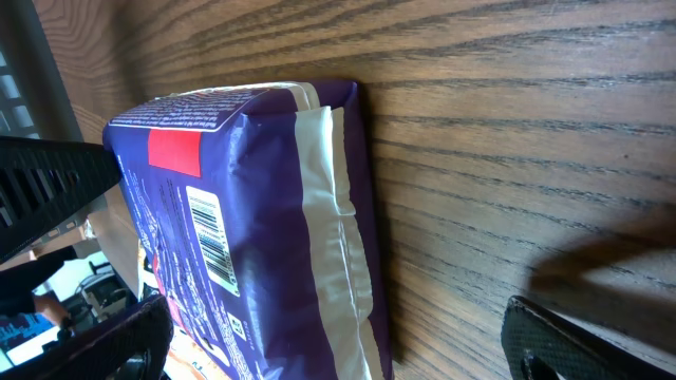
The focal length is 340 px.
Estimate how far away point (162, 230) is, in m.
0.13
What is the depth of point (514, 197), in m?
0.09
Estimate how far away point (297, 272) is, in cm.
10.0
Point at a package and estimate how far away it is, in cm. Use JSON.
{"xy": [243, 159], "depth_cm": 8.5}
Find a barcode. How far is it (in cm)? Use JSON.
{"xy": [203, 201], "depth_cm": 9.9}
